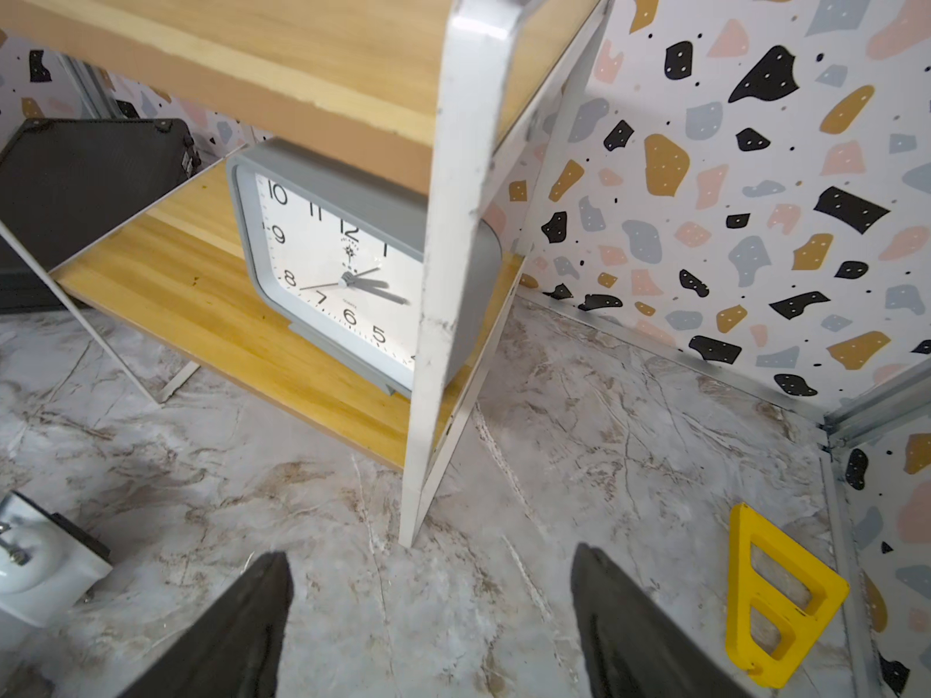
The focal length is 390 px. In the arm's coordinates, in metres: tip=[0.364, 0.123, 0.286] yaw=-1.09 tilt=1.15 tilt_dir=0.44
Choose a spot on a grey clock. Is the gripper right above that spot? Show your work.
Grey clock: at (330, 226)
Going straight down, the gripper lands at: (403, 651)
Error right in the picture ≈ -0.054 m
Error up in the picture ≈ 0.151 m
Picture right, in the arm's axes = (cos(yaw), sin(yaw)) = (cos(-1.09), sin(-1.09)) = (0.462, -0.887)
Picture up, in the arm's axes = (-sin(yaw), cos(yaw)) = (0.887, 0.462)
Move = error right · picture right + error up · picture up = -0.054 · (0.462, -0.887) + 0.151 · (0.887, 0.462) = (0.109, 0.118) m
Goal = tip + move = (0.364, 0.123) + (0.109, 0.118) = (0.473, 0.241) m
Distance to move = √(0.109² + 0.118²) = 0.161 m
Lined up (within 0.02 m)? 0.161 ≥ 0.02, so no
